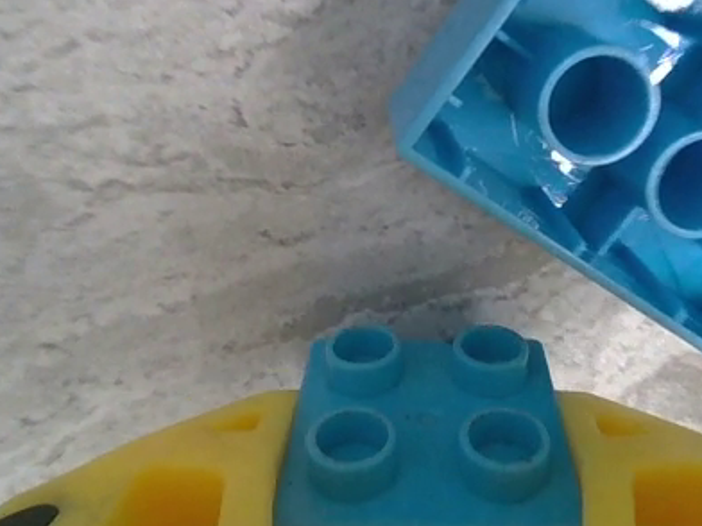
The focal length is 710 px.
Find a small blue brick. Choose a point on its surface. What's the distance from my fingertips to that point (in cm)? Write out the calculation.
Where the fingertips would meet: at (425, 437), depth ≈ 9.3 cm
Small blue brick: at (428, 483), depth ≈ 7.0 cm
Ahead = object depth − fingertip depth = 7.0 − 9.3 = -2.3 cm
Right of the fingertips ≈ 0.0 cm
Down from the fingertips ≈ -0.4 cm
Total distance = √(ahead² + right² + down²) = √((-2.3)² + 0.0² + (-0.4)²) = 2.3 cm
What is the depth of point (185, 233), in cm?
9.8
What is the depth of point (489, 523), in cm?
6.5
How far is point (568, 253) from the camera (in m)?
0.078
